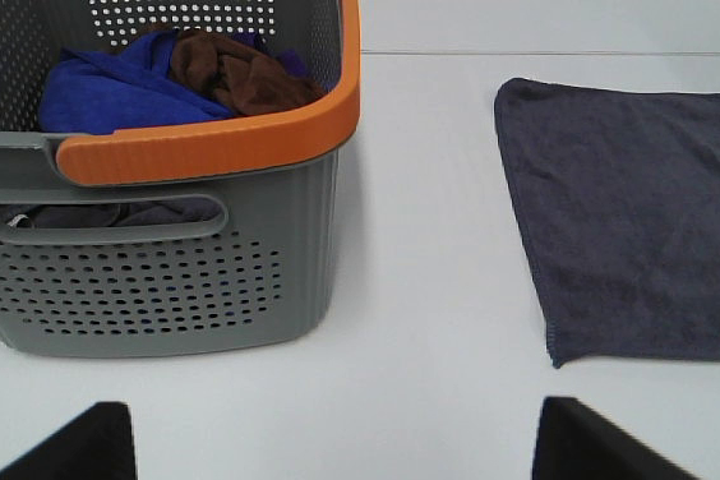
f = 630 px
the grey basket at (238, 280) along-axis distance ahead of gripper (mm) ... 247
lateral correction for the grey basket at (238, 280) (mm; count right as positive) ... -53
